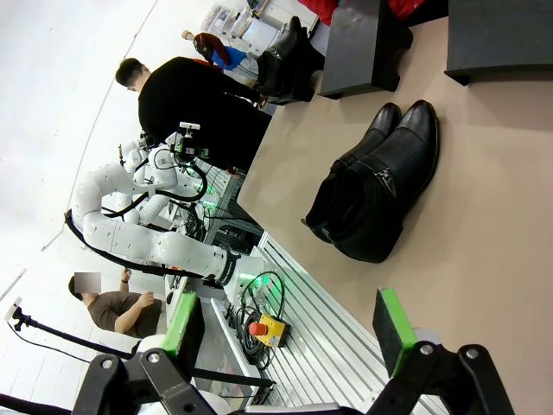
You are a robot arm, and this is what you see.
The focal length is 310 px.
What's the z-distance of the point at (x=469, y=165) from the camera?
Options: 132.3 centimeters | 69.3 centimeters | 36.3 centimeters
36.3 centimeters
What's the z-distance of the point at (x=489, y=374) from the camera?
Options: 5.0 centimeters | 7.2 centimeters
7.2 centimeters
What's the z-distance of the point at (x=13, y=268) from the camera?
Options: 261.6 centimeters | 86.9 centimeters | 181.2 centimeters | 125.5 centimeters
261.6 centimeters
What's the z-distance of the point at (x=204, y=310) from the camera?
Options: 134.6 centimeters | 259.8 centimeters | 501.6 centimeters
134.6 centimeters
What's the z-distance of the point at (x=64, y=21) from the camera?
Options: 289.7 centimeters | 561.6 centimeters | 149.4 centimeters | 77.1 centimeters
289.7 centimeters
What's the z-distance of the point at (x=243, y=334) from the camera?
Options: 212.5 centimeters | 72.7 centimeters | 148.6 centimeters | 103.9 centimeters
103.9 centimeters
